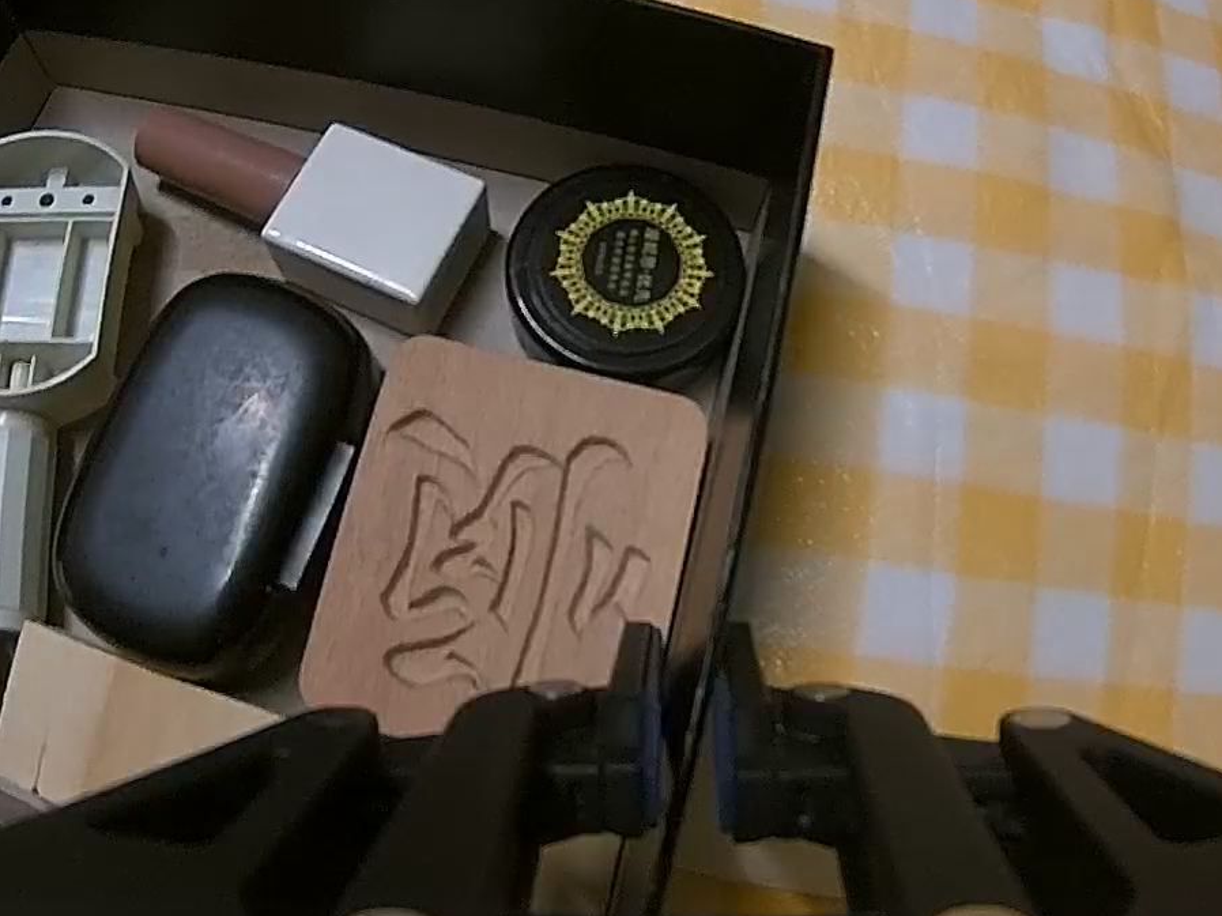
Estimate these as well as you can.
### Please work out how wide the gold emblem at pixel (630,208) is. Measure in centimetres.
3.1 centimetres

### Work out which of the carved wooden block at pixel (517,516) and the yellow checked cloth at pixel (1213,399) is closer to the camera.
the carved wooden block

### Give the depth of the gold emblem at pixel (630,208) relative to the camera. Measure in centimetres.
21.1 centimetres

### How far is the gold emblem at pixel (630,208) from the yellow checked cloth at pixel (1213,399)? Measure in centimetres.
15.0 centimetres

